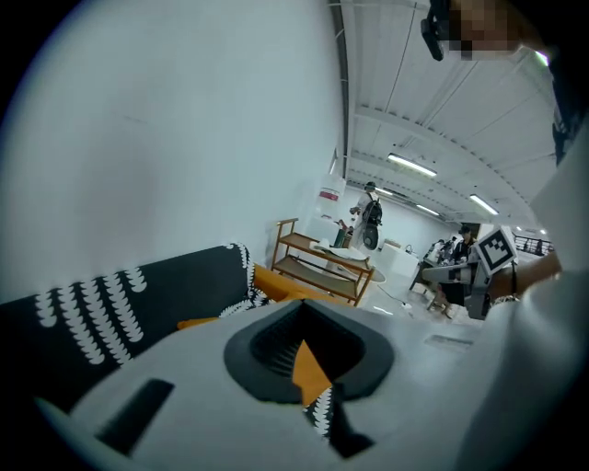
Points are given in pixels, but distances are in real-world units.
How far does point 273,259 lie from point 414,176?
4.069 metres

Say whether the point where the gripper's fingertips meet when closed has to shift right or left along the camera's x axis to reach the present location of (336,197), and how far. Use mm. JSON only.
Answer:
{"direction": "right", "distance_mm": 381}

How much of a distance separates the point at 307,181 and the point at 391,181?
13.422 ft

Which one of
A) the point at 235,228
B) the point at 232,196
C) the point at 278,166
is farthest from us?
the point at 278,166

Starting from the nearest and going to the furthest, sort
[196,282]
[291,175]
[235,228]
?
1. [196,282]
2. [235,228]
3. [291,175]

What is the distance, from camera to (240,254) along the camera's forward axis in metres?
0.639

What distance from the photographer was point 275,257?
1.014 meters

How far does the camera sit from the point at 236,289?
0.587 metres

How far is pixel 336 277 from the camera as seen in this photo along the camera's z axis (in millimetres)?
1209

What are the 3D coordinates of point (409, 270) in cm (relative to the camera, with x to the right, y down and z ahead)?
(318.4, 110.5, 327.6)

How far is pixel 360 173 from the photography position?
4389 mm

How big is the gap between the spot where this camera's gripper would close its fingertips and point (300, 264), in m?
1.097

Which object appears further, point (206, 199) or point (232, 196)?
point (232, 196)

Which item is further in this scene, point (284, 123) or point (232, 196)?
point (284, 123)

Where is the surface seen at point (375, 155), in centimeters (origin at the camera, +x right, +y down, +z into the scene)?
(200.1, -199.2, 306.4)

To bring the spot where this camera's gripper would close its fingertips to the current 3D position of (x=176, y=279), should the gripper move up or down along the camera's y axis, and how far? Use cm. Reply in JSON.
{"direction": "down", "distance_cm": 9.1}

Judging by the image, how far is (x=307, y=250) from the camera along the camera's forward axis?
2.906 feet

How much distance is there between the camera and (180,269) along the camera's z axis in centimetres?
36.0

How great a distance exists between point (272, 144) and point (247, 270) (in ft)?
2.217

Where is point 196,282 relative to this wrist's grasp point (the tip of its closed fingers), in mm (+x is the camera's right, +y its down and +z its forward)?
(-357, 121, 291)

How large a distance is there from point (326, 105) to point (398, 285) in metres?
3.313

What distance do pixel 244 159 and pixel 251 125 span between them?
0.490ft

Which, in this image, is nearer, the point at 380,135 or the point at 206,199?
the point at 206,199

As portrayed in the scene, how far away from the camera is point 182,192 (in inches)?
13.33

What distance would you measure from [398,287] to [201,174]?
10.981 feet

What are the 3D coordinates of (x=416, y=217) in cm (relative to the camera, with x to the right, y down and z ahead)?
(430.7, -54.3, 412.8)

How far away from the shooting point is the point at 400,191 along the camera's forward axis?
4.018 metres
